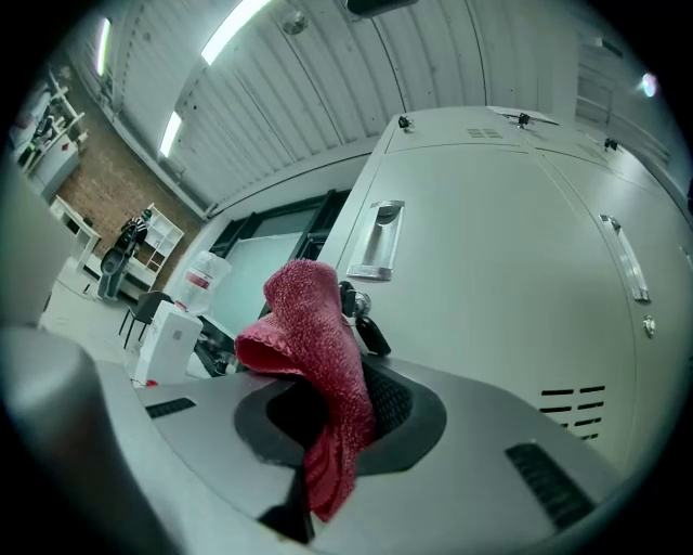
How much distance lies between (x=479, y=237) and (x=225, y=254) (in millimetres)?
2986

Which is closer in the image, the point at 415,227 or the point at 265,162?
the point at 415,227

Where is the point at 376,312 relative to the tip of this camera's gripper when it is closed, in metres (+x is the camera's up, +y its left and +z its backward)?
(0.023, -0.030, -0.016)

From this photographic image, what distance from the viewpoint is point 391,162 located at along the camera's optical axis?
246 mm

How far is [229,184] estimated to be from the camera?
250.4cm

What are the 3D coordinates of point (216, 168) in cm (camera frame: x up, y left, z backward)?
(189.9, 236.1, -218.3)

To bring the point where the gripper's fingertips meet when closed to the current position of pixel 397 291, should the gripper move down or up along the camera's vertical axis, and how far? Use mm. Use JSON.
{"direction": "up", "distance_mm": 39}

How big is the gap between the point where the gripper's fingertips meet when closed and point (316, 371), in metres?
0.049

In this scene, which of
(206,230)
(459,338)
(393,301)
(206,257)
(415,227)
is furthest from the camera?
(206,230)

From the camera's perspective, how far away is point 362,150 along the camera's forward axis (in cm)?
136.4

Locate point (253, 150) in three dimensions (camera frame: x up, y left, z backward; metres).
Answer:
(1.710, 1.285, -1.770)

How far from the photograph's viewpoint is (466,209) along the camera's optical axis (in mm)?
137

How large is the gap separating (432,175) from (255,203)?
116.38 inches

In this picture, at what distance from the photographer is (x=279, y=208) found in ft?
7.554

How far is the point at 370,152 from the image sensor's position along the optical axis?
1295 mm

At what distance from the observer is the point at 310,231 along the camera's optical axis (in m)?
1.469

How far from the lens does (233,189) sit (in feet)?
8.503

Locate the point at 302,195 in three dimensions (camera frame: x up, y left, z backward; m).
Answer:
(1.024, 0.578, -1.995)

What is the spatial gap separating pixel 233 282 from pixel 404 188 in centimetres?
225.1

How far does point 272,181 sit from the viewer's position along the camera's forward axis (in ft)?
6.557

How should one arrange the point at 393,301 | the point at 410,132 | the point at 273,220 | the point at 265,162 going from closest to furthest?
1. the point at 393,301
2. the point at 410,132
3. the point at 265,162
4. the point at 273,220

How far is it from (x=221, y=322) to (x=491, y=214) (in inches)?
87.36

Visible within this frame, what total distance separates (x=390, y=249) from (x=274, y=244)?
192.9cm

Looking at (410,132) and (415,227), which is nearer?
(415,227)

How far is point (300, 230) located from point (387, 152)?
5.703 feet

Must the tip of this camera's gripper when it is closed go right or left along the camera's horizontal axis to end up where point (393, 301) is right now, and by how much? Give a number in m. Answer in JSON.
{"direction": "right", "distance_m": 0.043}
